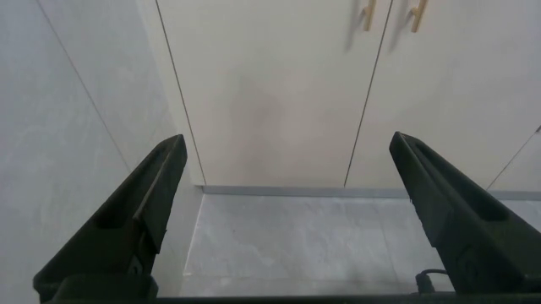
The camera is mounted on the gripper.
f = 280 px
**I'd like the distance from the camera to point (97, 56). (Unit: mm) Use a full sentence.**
Point (97, 56) appears at a camera distance of 367 mm.

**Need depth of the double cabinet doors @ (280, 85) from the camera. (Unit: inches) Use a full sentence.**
The distance from the camera to the double cabinet doors @ (280, 85) is 22.1 in.

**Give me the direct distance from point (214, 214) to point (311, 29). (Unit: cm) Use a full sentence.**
The vector from point (214, 214) to point (311, 29) has a length of 58.9 cm.

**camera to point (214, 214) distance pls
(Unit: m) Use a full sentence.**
Seen from the camera, point (214, 214) lies at a depth of 0.844 m.

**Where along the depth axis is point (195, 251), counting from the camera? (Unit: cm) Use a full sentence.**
Seen from the camera, point (195, 251) lies at a depth of 76.3 cm.

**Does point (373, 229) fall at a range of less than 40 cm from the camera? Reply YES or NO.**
NO

